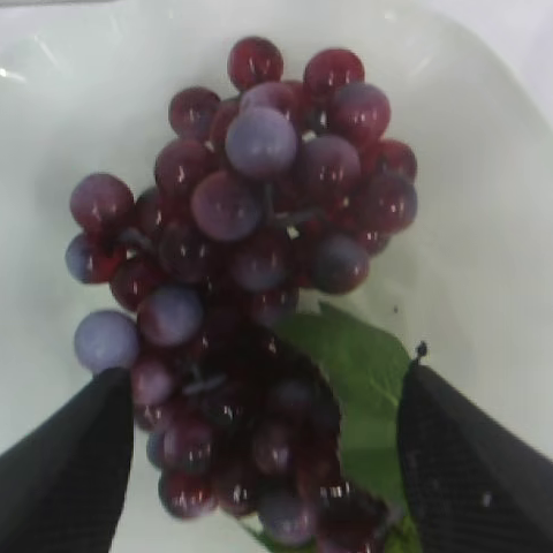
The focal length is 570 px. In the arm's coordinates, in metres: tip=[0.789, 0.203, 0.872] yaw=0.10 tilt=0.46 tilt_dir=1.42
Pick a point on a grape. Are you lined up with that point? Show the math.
Grape: pixel (245, 265)
Spot straight below the gripper: (245, 378)
Offset right in the image ~ -0.002 m
Offset up in the image ~ 0.031 m
Image right, in the arm's axes = (cos(yaw), sin(yaw)) = (cos(0.10), sin(0.10)) = (0.995, 0.100)
Image up, in the arm's axes = (-sin(yaw), cos(yaw)) = (-0.100, 0.995)
Move = offset right * image right + offset up * image up = -0.002 * (0.995, 0.100) + 0.031 * (-0.100, 0.995) = (-0.005, 0.031) m
New position = tip + move = (0.789, 0.203) + (-0.005, 0.031) = (0.784, 0.234) m
Length of the move = sqrt((-0.005)**2 + 0.031**2) = 0.031 m
Lined up (within 0.02 m)? 0.031 >= 0.02, so no
